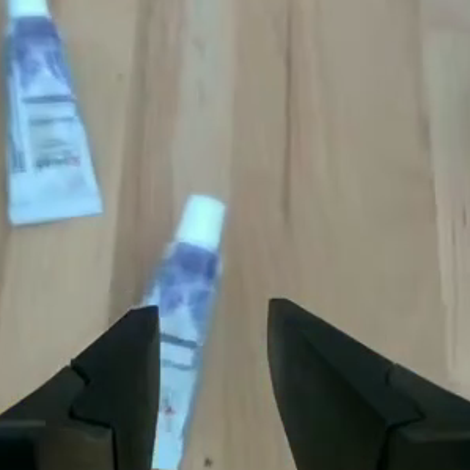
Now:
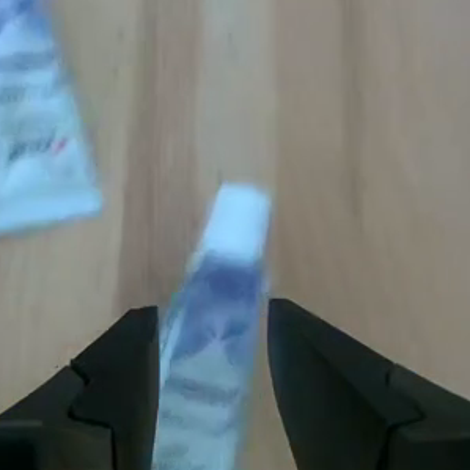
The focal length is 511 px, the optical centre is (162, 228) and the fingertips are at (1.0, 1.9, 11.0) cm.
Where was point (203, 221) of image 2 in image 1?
[177, 221]
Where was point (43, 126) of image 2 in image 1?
[62, 147]
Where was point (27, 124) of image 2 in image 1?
[51, 145]
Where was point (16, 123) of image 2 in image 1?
[43, 143]
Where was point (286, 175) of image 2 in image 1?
[238, 190]
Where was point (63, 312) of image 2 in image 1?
[72, 282]
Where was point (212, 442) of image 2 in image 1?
[180, 377]
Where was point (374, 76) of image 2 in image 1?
[305, 122]
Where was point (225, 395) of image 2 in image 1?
[188, 344]
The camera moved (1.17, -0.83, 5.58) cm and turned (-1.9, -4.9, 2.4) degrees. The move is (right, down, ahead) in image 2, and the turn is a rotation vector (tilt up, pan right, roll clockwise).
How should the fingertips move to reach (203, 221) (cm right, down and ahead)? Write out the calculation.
In image 1: (177, 221)
Lens distortion: small
Corrected for the turn = (177, 221) rotated by (1.9, 4.9, -2.4) degrees = (220, 202)
Parallax in y = 202 − 221 = -19 px
Pixels from centre = 202 − 228 = -26 px
Depth = (focal length × move down − pixels from centre × move ahead) / parallax = (511 × (-0.83) − (-26) × 5.58) / (-19) = (-424.13 − (-145.08)) / (-19) = -279.05 / (-19) = 14.7 cm
Right of the camera = (x − centre x) × depth / focal length = (203 − 162) × 14.7 / 511 = 1.2 cm
Down from the camera = (y − centre y) × depth / focal length = (221 − 228) × 14.7 / 511 = -0.2 cm
Offset = (right, down, depth) − fingertips = (1.2, -0.2, 14.7) − (1.0, 1.9, 11.0) = (0.2, -2.1, 3.7) cm
Between the fingers? no
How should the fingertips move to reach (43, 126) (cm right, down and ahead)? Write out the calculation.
In image 1: (62, 147)
Lens distortion: small
Corrected for the turn = (62, 147) rotated by (1.9, 4.9, -2.4) degrees = (103, 134)
Parallax in x = 103 − 43 = 60 px
Pixels from centre = 103 − 162 = -59 px
Depth = (focal length × move right − pixels from centre × move ahead) / parallax = (511 × 1.17 − (-59) × 5.58) / 60 = (597.87 − (-329.22)) / 60 = 927.09 / 60 = 15.5 cm
Right of the camera = (x − centre x) × depth / focal length = (43 − 162) × 15.5 / 511 = -3.6 cm
Down from the camera = (y − centre y) × depth / focal length = (126 − 228) × 15.5 / 511 = -3.1 cm
Offset = (right, down, depth) − fingertips = (-3.6, -3.1, 15.5) − (1.0, 1.9, 11.0) = (-4.6, -5.0, 4.5) cm
Between the fingers? no
